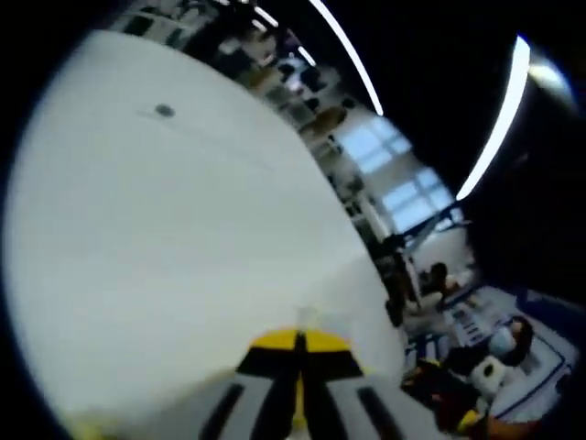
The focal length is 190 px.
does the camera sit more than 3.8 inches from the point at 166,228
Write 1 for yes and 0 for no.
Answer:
1
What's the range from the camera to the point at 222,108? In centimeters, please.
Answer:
Approximately 34.6 centimeters.
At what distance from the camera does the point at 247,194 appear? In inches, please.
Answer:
I'd say 10.6 inches.
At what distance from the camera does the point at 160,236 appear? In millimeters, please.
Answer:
The point at 160,236 sits about 130 millimeters away.
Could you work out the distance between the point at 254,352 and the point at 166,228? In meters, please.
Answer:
roughly 0.129 meters
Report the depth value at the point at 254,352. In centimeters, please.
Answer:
Depth: 7.8 centimeters.
